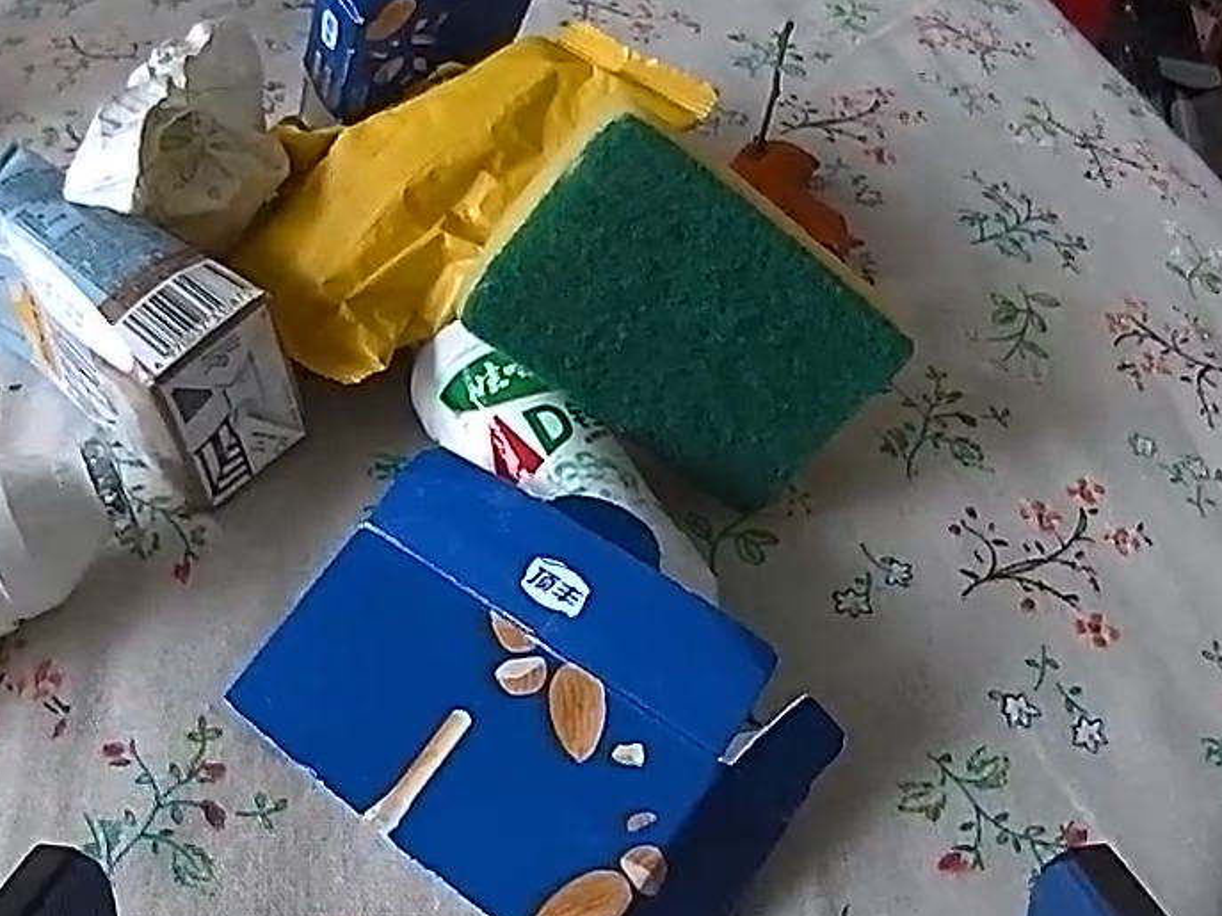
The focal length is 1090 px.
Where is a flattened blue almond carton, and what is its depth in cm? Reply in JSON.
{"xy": [523, 735], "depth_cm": 18.6}
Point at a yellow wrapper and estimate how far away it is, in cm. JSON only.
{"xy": [413, 200], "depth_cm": 23.5}
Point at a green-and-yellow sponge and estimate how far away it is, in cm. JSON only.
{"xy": [682, 303], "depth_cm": 21.0}
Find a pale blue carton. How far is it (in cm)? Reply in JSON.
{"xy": [134, 315], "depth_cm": 20.7}
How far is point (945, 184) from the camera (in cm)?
33.2
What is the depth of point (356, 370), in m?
0.227
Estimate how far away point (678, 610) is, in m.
0.191
